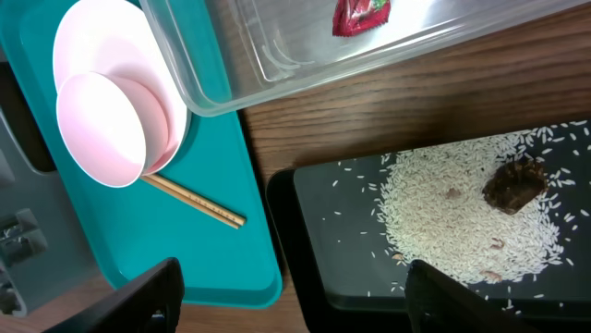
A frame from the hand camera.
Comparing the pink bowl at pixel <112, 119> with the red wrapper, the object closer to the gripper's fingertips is the red wrapper.
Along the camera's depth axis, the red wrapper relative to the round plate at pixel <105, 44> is closer.
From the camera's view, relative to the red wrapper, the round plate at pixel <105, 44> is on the left.
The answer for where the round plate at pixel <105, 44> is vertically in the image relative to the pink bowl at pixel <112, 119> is up.
